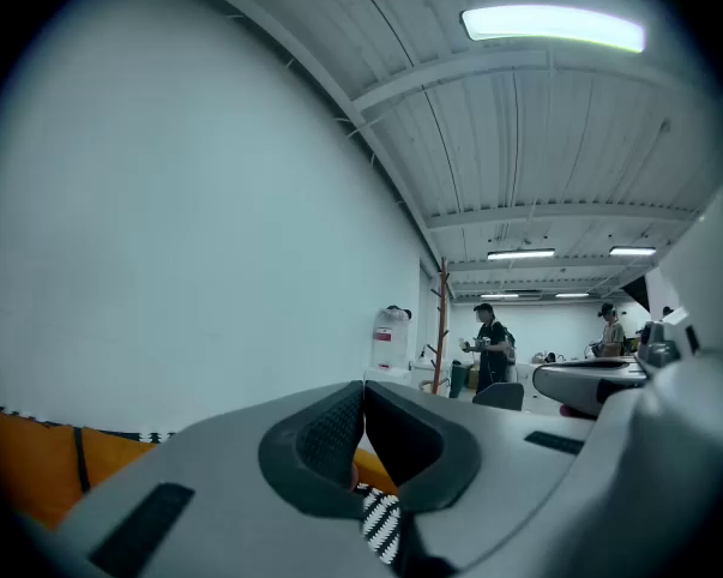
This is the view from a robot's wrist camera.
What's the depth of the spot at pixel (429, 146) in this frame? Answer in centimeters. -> 157
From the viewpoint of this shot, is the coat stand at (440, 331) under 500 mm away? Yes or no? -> no
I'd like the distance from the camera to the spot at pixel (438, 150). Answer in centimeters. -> 158
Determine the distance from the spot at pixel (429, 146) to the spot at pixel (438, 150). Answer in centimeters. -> 10
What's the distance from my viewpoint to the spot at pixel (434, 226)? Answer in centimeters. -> 266
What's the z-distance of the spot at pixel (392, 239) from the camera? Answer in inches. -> 81
